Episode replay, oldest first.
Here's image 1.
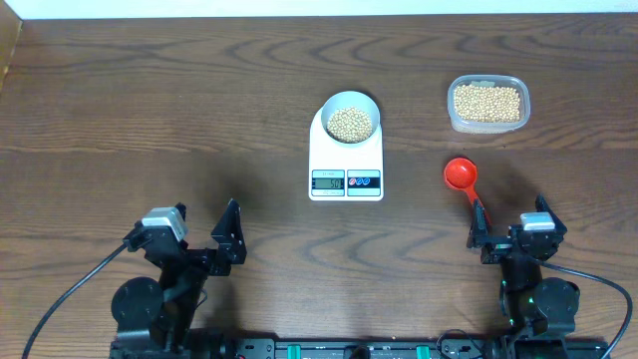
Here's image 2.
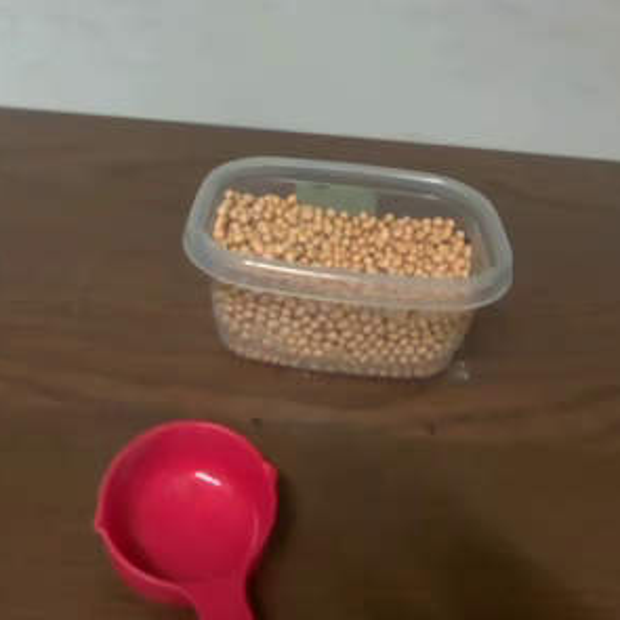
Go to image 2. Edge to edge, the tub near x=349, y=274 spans 15.0 centimetres.
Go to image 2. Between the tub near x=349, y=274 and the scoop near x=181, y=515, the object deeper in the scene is the tub.
